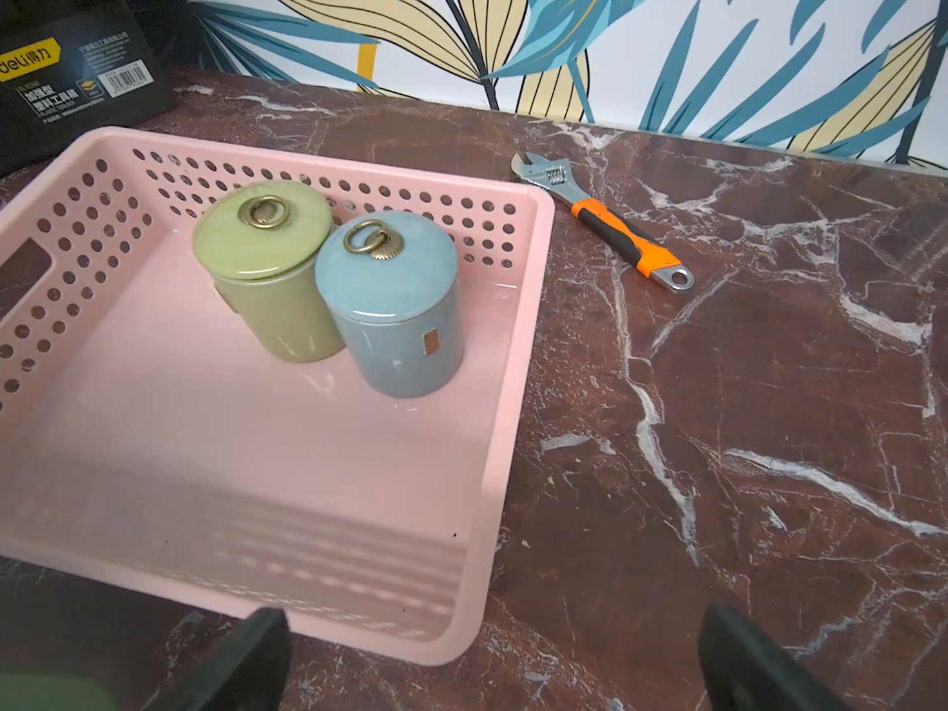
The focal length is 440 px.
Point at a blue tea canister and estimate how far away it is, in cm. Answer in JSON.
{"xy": [388, 264], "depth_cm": 23.4}
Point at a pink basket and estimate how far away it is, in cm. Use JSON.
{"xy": [109, 444], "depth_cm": 28.6}
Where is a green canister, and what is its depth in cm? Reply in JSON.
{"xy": [260, 234], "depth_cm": 24.4}
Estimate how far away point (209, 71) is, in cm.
51.2
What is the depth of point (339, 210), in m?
0.325
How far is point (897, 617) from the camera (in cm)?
24.2
